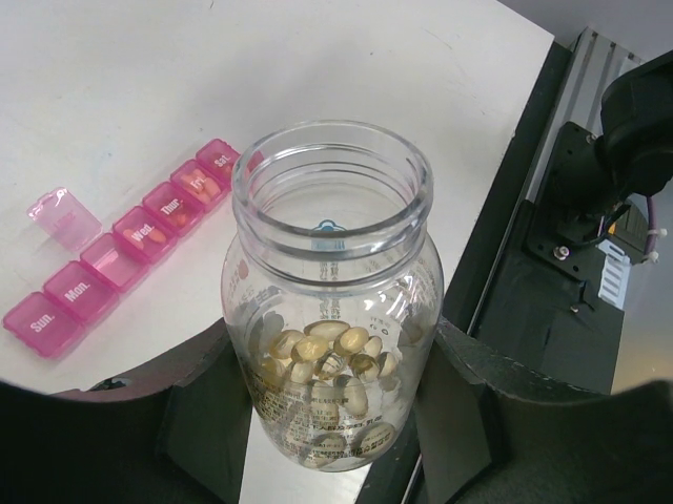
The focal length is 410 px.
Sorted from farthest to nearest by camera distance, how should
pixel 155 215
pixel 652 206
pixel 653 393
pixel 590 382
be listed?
pixel 652 206, pixel 590 382, pixel 155 215, pixel 653 393

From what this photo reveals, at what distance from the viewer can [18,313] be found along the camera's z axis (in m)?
0.253

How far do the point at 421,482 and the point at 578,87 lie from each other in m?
0.504

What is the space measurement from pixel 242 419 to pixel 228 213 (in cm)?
24.6

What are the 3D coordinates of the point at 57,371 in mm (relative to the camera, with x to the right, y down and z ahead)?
(-183, 73, 266)

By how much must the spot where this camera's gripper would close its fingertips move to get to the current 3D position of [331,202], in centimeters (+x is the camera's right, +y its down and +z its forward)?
(0.0, -3.2, -4.2)

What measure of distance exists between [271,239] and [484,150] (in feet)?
1.356

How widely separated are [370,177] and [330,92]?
13.59 inches

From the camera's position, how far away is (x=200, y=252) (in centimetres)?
31.9

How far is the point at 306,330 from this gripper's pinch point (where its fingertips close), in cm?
6.1

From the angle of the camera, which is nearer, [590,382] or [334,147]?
[334,147]

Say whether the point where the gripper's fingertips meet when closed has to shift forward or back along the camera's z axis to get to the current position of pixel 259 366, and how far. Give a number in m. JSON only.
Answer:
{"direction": "back", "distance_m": 0.051}

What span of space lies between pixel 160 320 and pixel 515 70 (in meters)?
0.489

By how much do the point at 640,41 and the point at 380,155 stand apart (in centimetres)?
67.8

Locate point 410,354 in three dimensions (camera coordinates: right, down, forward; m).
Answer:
(0.017, 0.023, 0.100)

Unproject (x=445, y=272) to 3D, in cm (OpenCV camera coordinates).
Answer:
(9.4, 1.2, 36.6)

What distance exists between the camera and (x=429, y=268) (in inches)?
3.84

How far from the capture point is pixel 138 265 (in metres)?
0.289

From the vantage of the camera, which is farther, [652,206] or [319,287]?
[652,206]

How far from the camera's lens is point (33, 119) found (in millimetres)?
328

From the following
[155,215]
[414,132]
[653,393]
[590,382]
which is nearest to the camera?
[653,393]

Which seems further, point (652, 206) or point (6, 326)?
point (652, 206)

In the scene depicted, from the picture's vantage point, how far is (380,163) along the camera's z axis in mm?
100

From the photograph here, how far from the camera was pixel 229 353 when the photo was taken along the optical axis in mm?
102

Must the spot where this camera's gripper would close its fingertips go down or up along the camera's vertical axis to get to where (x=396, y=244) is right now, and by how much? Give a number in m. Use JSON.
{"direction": "up", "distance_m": 0.020}

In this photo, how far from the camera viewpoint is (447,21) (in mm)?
507

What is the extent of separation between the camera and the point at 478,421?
2.78 inches
